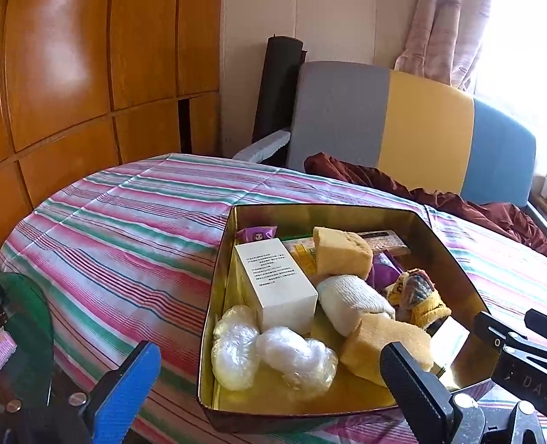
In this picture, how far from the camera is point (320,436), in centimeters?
14.7 centimeters from the camera.
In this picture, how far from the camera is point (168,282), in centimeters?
29.2 centimeters from the camera.
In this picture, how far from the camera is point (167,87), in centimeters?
95.6 centimeters from the camera.
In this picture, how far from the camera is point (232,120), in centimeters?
142.7 centimeters from the camera.
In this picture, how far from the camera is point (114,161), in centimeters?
80.6 centimeters from the camera.
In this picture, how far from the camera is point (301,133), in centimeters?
107.1 centimeters from the camera.
